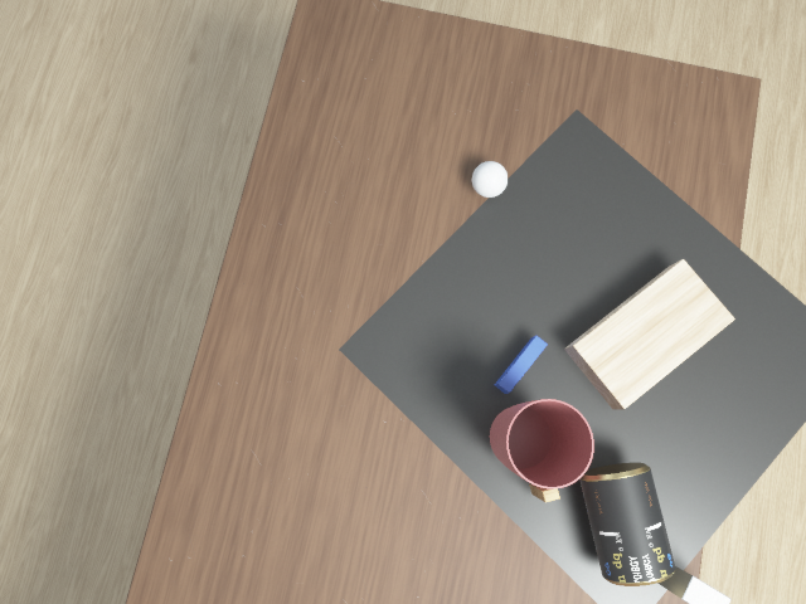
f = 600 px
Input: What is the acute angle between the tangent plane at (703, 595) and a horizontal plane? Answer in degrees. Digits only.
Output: 0
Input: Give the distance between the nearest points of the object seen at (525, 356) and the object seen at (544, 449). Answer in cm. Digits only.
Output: 1.4
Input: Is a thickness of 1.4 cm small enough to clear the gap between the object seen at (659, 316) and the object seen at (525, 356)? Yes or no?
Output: yes
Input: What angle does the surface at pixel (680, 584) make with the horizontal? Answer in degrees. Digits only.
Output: 89
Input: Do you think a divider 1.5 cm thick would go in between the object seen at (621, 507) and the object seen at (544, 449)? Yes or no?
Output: yes
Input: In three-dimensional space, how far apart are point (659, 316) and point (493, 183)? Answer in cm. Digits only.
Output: 24.2
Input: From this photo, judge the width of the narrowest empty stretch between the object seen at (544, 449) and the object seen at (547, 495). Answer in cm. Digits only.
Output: 1.2
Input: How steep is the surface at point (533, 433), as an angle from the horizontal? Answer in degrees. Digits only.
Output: 0
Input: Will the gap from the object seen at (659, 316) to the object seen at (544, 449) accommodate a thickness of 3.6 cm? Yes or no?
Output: yes
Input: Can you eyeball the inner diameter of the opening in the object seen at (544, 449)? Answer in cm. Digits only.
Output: 7.8
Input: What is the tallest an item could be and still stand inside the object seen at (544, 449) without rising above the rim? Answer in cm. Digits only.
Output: 13.2
